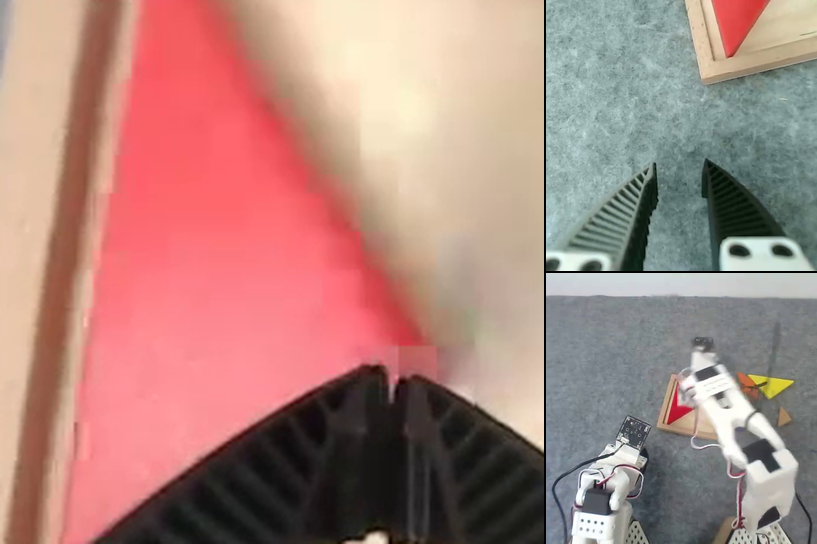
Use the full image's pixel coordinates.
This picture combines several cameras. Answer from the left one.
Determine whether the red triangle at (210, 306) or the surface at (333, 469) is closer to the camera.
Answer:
the surface at (333, 469)
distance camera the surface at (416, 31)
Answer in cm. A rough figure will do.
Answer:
14 cm
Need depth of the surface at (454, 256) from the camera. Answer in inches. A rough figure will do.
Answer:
6 in
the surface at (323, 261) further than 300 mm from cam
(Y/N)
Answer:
N
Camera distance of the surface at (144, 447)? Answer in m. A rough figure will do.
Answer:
0.18 m
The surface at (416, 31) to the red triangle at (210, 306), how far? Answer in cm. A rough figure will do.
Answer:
5 cm
